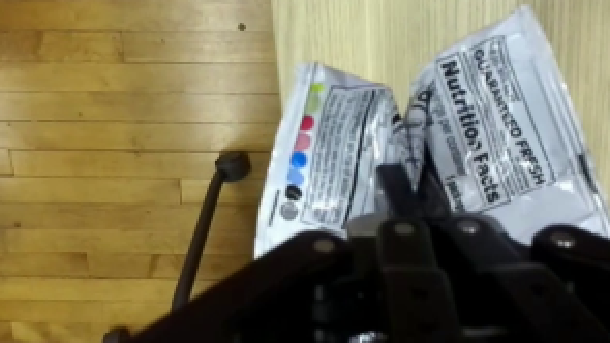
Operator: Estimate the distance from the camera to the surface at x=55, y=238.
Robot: 1.203m.
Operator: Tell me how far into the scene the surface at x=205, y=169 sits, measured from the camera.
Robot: 1.138m.
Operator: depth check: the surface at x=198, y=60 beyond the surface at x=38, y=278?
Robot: No.
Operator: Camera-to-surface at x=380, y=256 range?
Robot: 0.114m.
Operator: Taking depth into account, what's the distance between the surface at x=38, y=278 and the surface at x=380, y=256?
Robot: 1.287m.
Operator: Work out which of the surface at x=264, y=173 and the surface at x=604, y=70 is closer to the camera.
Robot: The surface at x=604, y=70.
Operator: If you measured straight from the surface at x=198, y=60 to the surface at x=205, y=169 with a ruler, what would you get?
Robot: 0.217m.
